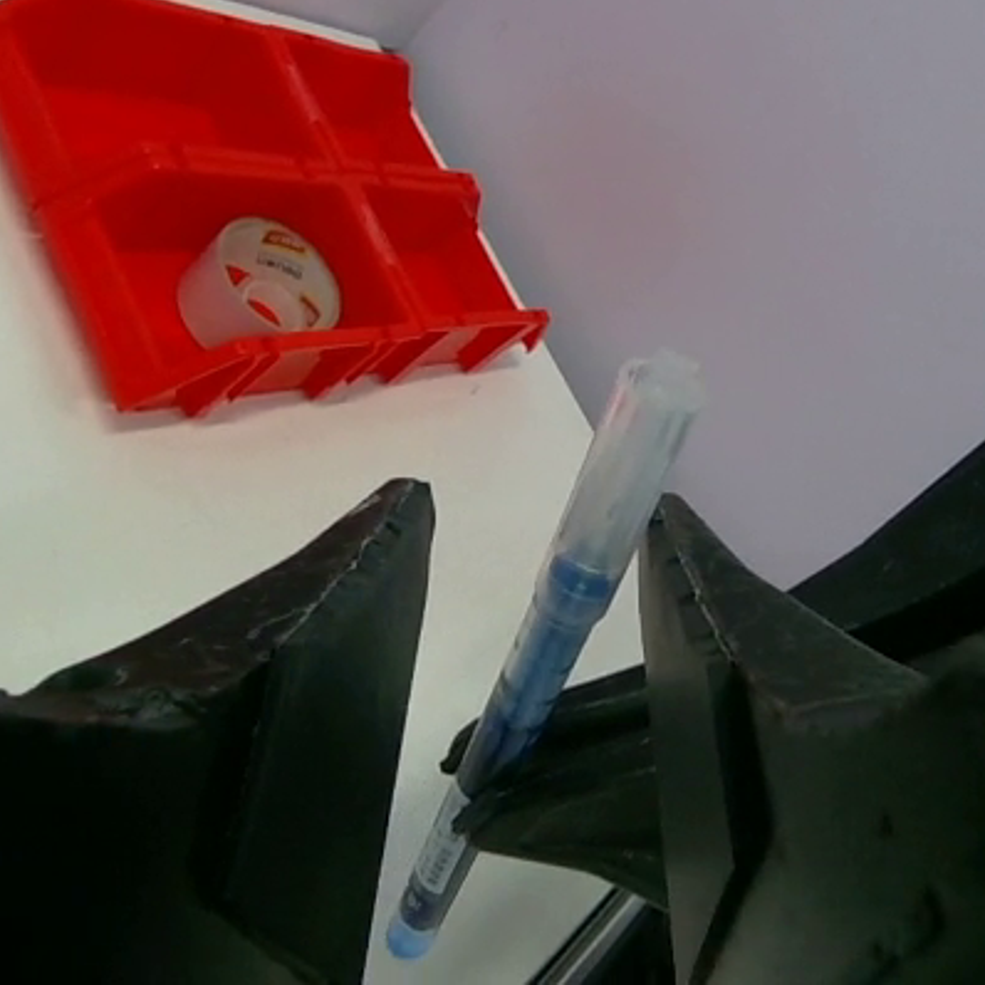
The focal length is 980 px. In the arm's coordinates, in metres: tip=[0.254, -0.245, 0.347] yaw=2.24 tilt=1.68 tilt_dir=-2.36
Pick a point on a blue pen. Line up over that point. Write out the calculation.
Blue pen: at (642, 434)
Where the gripper would land: left of the picture
Gap right in the picture ~ -0.006 m (measured parallel to the ground, though from here the point appears right of the landing spot)
Gap up in the picture ~ -0.009 m
Picture right, in the arm's axes = (cos(yaw), sin(yaw)) = (cos(2.24), sin(2.24)) = (-0.620, 0.784)
Picture up, in the arm's axes = (-sin(yaw), cos(yaw)) = (-0.784, -0.620)
Move = gap right * picture right + gap up * picture up = -0.006 * (-0.620, 0.784) + (-0.009) * (-0.784, -0.620) = (0.011, 0.001) m
Target = tip + move = (0.254, -0.245) + (0.011, 0.001) = (0.265, -0.244) m
Distance to move = sqrt(0.011**2 + 0.001**2) = 0.011 m
Lined up before moving (within 0.02 m)? 0.011 < 0.02, so yes
